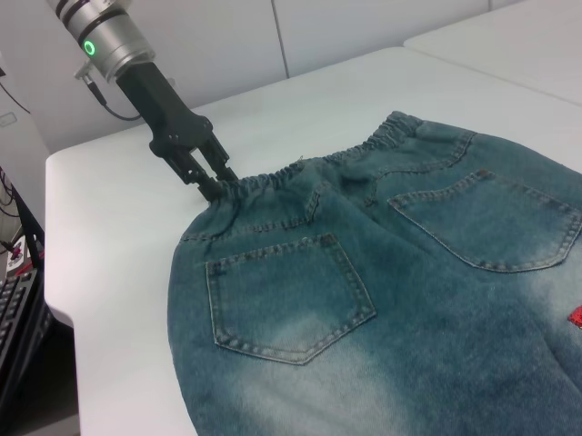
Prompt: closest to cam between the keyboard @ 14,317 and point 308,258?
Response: point 308,258

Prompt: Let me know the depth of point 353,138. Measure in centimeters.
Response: 66.7

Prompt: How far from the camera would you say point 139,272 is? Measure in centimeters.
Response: 51.2

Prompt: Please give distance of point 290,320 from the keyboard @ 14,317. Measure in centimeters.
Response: 56.9

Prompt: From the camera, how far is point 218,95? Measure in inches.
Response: 35.6

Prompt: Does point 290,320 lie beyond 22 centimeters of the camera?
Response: Yes

